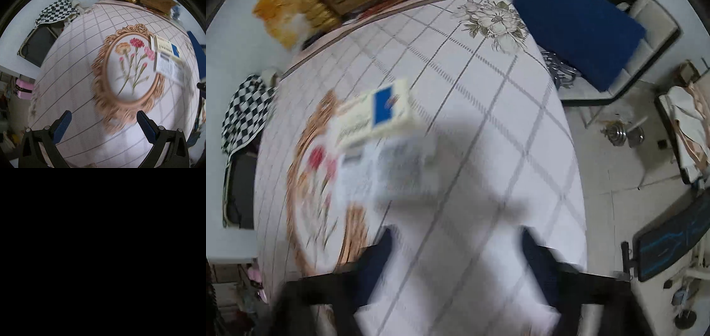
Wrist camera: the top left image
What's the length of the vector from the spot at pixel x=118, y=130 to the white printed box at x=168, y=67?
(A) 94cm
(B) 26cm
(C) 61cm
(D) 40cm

B

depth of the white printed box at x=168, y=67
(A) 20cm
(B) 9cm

A

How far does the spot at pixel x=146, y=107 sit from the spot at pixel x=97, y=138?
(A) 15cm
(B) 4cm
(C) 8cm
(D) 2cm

A

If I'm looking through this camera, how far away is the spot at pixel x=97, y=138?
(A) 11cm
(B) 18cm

B

